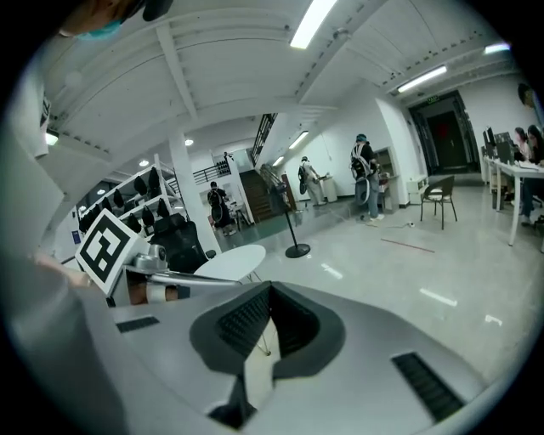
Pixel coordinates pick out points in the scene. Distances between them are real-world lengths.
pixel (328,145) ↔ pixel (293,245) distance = 3.12 m.
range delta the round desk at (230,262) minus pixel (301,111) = -1.54 m.
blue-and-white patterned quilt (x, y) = Not in frame.
